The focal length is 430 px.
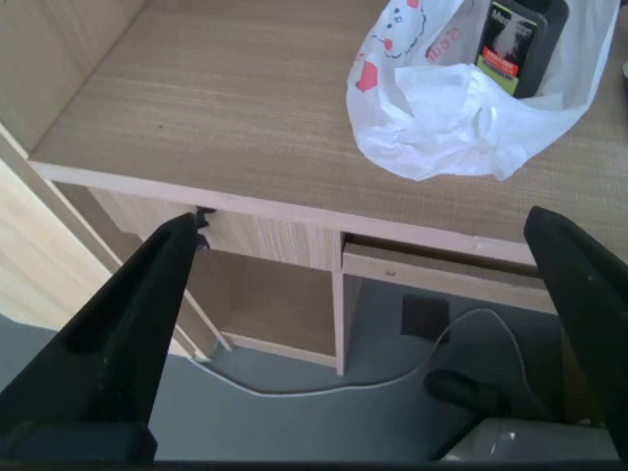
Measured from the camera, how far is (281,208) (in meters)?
0.37

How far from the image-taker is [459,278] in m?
0.43

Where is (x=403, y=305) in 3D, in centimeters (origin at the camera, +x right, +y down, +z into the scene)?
(21.2, 16.7, 100.6)

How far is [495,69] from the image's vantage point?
40.0cm

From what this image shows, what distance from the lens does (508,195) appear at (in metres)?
0.36

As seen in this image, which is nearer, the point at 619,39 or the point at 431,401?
the point at 619,39

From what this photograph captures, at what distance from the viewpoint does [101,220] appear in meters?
0.52

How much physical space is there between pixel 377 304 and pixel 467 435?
33.1cm

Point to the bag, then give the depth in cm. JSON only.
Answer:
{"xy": [450, 118], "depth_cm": 27.0}

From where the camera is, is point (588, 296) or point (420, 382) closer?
point (588, 296)

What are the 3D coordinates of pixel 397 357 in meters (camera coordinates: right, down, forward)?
(0.185, 0.273, 0.941)

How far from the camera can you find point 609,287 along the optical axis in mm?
92

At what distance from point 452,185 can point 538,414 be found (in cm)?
72.8

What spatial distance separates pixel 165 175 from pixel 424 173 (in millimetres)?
226

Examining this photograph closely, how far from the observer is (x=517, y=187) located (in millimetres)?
368

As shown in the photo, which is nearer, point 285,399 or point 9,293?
point 9,293

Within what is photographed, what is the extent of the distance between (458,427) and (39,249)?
0.81 meters

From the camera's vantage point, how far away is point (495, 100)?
0.842 feet
